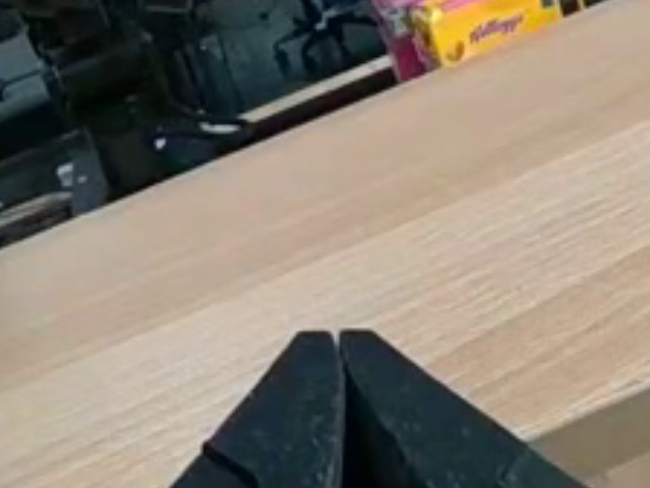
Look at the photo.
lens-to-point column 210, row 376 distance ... 182 millimetres
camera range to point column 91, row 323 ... 223 millimetres
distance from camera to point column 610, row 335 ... 156 millimetres
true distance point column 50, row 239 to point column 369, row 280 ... 133 millimetres
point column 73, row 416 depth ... 185 millimetres
